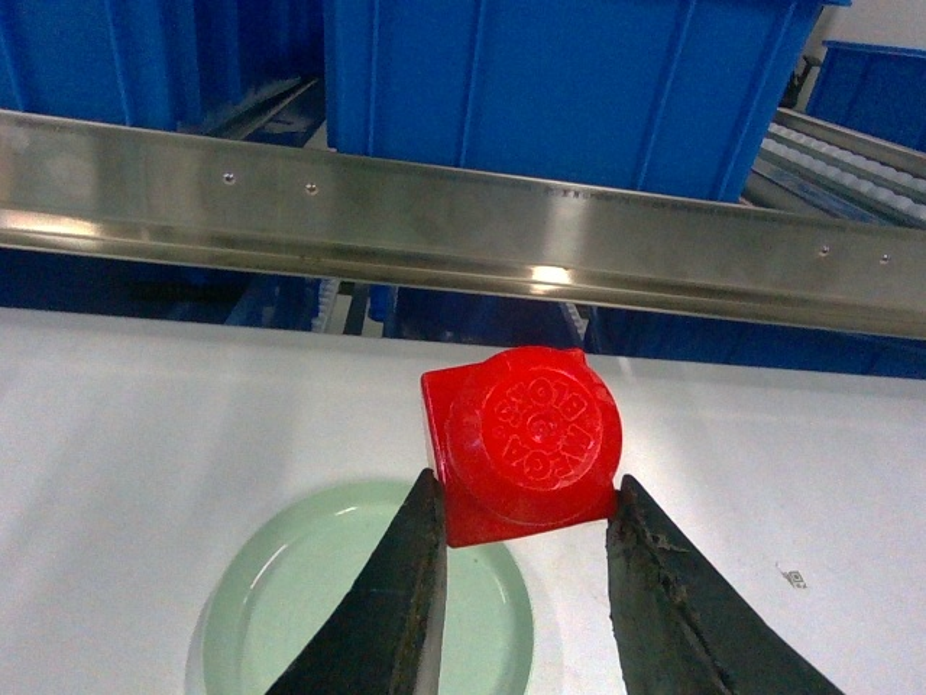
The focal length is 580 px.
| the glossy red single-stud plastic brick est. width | 31 mm. |
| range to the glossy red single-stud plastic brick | 96 mm. |
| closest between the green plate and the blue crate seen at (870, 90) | The green plate. |
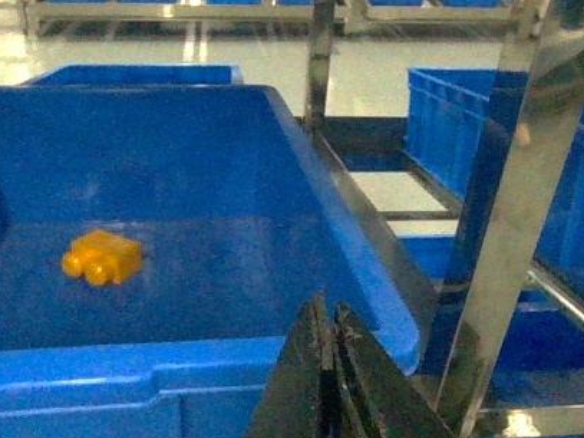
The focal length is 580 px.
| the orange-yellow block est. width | 73 mm. |
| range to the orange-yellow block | 576 mm. |
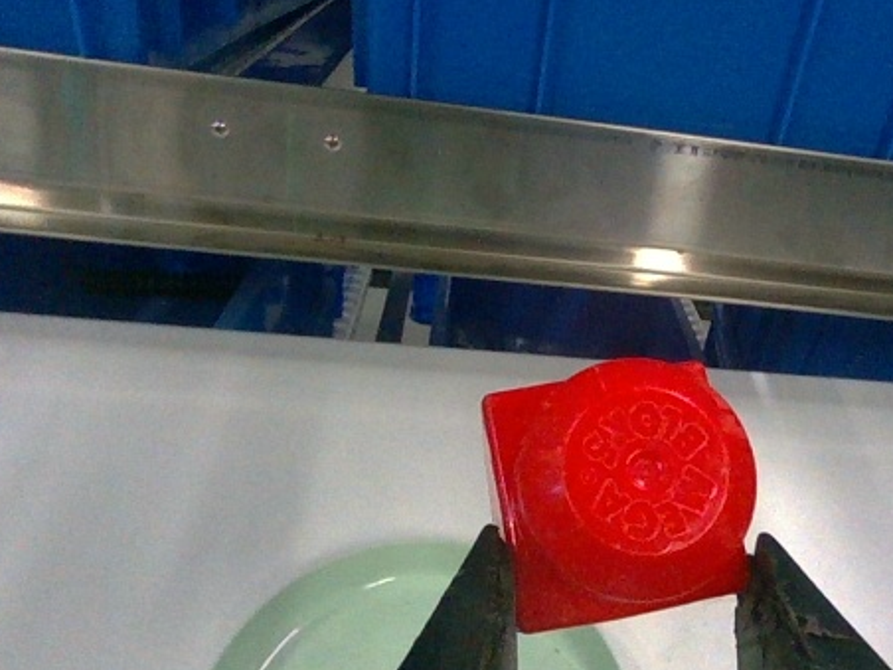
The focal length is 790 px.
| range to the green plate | 360 mm. |
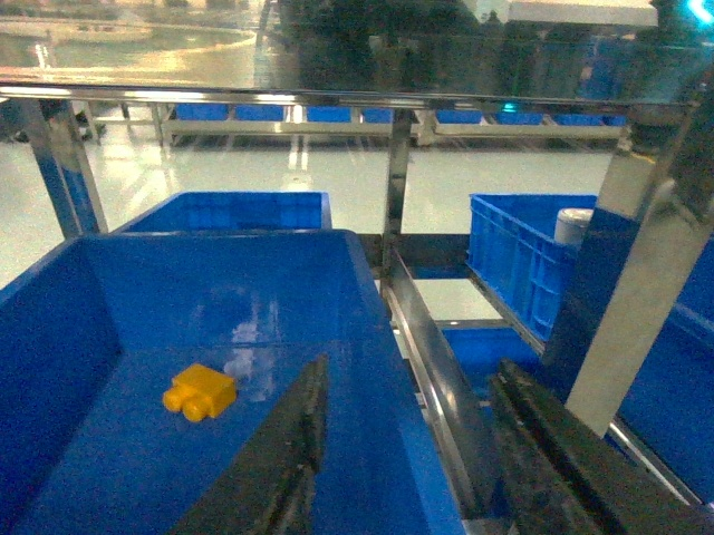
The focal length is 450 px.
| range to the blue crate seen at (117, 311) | 589 mm. |
